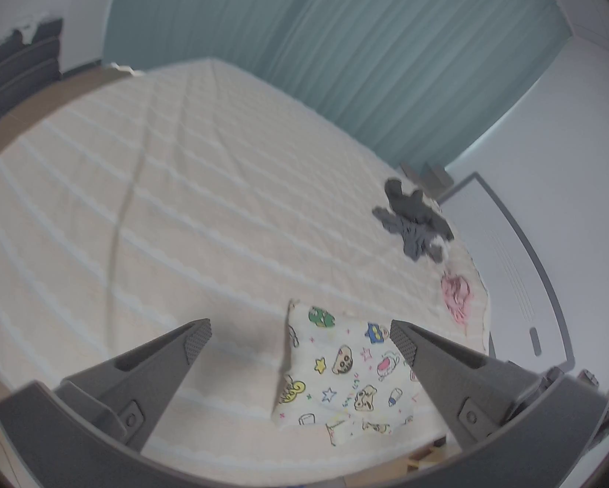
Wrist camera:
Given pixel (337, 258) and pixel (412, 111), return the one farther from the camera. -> Pixel (412, 111).
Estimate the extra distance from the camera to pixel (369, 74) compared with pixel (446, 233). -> Around 0.287 m.
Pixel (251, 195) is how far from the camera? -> Around 0.403 m.
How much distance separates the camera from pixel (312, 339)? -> Around 0.278 m.
